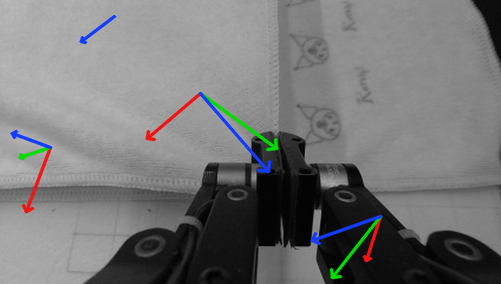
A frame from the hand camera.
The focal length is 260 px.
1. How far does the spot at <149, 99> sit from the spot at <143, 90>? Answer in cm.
0.9
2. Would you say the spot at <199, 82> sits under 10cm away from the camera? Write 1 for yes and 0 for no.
0
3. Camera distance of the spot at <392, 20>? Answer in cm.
18.0
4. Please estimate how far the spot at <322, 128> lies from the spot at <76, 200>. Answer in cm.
15.6
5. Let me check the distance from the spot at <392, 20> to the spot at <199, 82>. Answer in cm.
14.3
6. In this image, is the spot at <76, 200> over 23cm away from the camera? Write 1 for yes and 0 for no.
0
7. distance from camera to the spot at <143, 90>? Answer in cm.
17.3
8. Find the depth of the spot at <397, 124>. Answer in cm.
15.6
